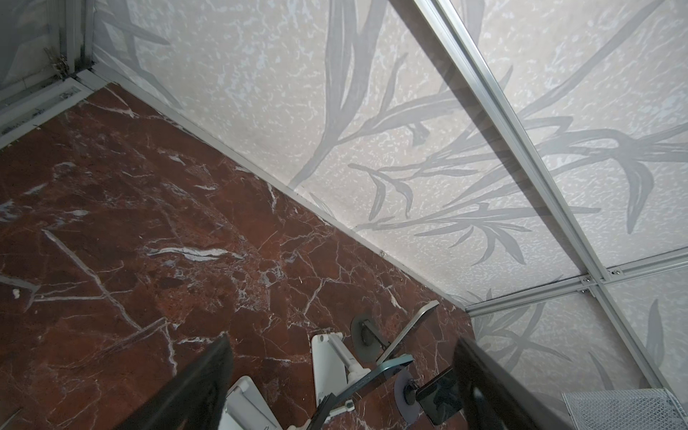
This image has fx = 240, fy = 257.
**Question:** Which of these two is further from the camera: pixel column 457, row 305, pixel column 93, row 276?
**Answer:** pixel column 457, row 305

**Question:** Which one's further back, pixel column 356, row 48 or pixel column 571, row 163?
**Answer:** Farther: pixel column 571, row 163

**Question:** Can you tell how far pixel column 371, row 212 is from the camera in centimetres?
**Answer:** It's roughly 60.4 cm from the lens.

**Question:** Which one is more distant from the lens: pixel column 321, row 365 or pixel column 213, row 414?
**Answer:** Pixel column 321, row 365 is farther.

